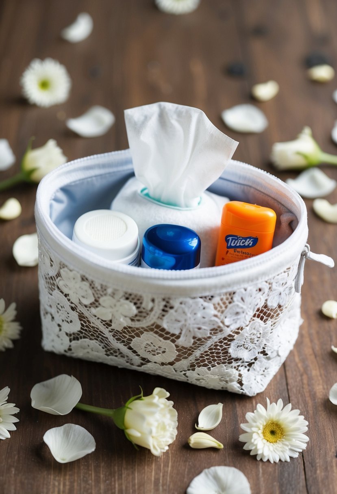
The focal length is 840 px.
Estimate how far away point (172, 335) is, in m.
0.57
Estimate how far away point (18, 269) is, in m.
0.71
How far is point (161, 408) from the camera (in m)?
0.55
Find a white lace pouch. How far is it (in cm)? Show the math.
Location: (171, 303)
Endpoints: (40, 256), (300, 315)
Size in the image = √((300 − 40)² + (315 − 256)²) = 267 px
True size ≈ 18.4 cm
Depth = focal length × true size ÷ size in the image = 840 × 18.4 ÷ 267 = 57.9 cm
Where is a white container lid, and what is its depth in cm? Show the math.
Location: (107, 233)
Endpoints: (74, 226), (138, 241)
Size in the image = √((138 − 74)² + (241 − 226)²) = 66 px
True size ≈ 4.6 cm
Depth = focal length × true size ÷ size in the image = 840 × 4.6 ÷ 66 = 58.5 cm
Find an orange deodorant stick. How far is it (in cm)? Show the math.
Location: (244, 231)
Endpoints: (215, 265), (265, 207)
Size in the image = √((265 − 215)² + (265 − 207)²) = 77 px
True size ≈ 5.4 cm
Depth = focal length × true size ÷ size in the image = 840 × 5.4 ÷ 77 = 58.9 cm
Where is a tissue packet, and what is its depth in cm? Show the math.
Location: (175, 172)
Endpoints: (161, 102), (201, 267)
Size in the image = √((201 − 161)² + (267 − 102)²) = 170 px
True size ≈ 12.3 cm
Depth = focal length × true size ÷ size in the image = 840 × 12.3 ÷ 170 = 60.8 cm
